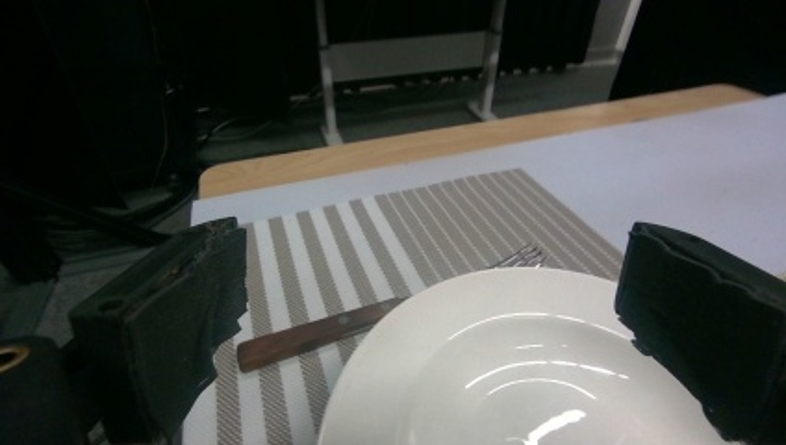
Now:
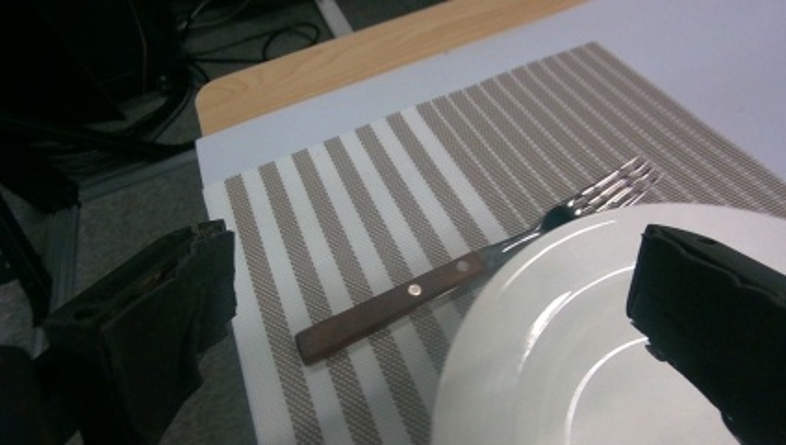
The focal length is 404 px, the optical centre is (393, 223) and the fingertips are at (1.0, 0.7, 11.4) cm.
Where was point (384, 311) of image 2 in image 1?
[316, 334]
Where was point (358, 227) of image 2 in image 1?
[309, 275]
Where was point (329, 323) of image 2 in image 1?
[267, 338]
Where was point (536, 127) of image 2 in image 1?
[465, 219]
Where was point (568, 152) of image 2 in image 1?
[487, 239]
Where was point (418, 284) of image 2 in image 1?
[347, 316]
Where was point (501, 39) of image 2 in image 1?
[450, 159]
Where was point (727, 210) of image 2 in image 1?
[590, 277]
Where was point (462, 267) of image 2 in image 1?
[385, 307]
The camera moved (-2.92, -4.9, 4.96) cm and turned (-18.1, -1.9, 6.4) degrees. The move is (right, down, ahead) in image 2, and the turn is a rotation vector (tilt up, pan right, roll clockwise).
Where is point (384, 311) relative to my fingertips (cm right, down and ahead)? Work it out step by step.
In image 1: (316, 334)
Lens distortion: small
Corrected for the turn = (316, 334) rotated by (18.1, 1.9, -6.4) degrees = (338, 210)
Parallax in y = 210 - 311 = -101 px
Pixels from centre = 210 - 223 = -13 px
Depth = (focal length * move down - pixels from centre * move ahead) / parallax = (404 * (-4.9) - (-13) * 4.96) / (-101) = (-1979.6 - (-64.48)) / (-101) = -1915.12 / (-101) = 19.0 cm
Right of the camera = (x - centre x) * depth / focal length = (384 - 393) * 19.0 / 404 = -0.4 cm
Down from the camera = (y - centre y) * depth / focal length = (311 - 223) * 19.0 / 404 = 4.1 cm
From the fingertips = (right, down, depth) - fingertips = (-0.4, 4.1, 19.0) - (1.0, 0.7, 11.4) = (-1.4, 3.4, 7.6) cm
Would the fingertips close on that exact spot? no
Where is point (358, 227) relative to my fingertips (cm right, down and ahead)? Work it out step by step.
In image 1: (309, 275)
Lens distortion: small
Corrected for the turn = (309, 275) rotated by (18.1, 1.9, -6.4) degrees = (322, 155)
Parallax in y = 155 - 227 = -72 px
Pixels from centre = 155 - 223 = -68 px
Depth = (focal length * move down - pixels from centre * move ahead) / parallax = (404 * (-4.9) - (-68) * 4.96) / (-72) = (-1979.6 - (-337.28)) / (-72) = -1642.32 / (-72) = 22.8 cm
Right of the camera = (x - centre x) * depth / focal length = (358 - 393) * 22.8 / 404 = -2.0 cm
Down from the camera = (y - centre y) * depth / focal length = (227 - 223) * 22.8 / 404 = 0.2 cm
From the fingertips = (right, down, depth) - fingertips = (-2.0, 0.2, 22.8) - (1.0, 0.7, 11.4) = (-3.0, -0.5, 11.4) cm
Would the fingertips close on that exact spot? no
